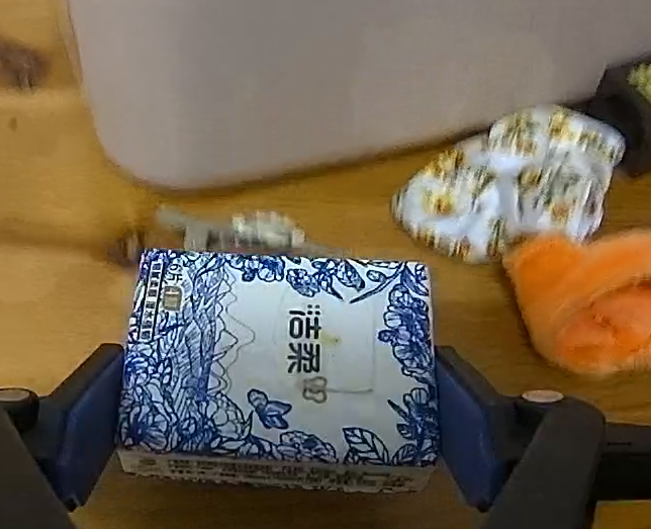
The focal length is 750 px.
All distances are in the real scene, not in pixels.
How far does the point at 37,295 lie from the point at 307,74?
4.10 inches

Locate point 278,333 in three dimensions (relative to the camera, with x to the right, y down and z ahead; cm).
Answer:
(-0.9, 1.3, 14.4)

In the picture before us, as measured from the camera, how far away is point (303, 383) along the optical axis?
0.457 feet

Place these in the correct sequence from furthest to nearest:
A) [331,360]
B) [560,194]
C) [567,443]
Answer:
[560,194]
[331,360]
[567,443]

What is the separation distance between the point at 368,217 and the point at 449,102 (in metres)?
0.047

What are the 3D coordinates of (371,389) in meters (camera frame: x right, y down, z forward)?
(0.009, 0.023, 0.140)

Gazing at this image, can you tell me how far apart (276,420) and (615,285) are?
0.112 m

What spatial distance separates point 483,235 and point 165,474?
0.129 m

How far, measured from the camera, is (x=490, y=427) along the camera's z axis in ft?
0.356

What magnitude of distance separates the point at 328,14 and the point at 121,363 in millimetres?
107

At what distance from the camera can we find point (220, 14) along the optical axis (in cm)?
17.8

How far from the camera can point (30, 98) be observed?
267 millimetres

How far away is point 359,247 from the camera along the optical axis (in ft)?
0.785

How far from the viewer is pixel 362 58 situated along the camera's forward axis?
0.688 ft

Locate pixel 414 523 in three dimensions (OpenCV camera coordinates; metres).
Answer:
(0.024, 0.068, 0.188)

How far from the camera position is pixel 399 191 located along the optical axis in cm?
24.8

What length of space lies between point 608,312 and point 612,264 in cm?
1.7

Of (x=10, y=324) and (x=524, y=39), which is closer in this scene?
(x=10, y=324)

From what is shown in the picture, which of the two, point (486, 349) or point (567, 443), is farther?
point (486, 349)

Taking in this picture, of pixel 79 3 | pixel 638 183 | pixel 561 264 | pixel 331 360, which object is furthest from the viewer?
pixel 638 183

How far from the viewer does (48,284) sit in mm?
220

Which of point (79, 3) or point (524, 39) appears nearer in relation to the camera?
point (79, 3)

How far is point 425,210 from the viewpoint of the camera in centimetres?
23.5
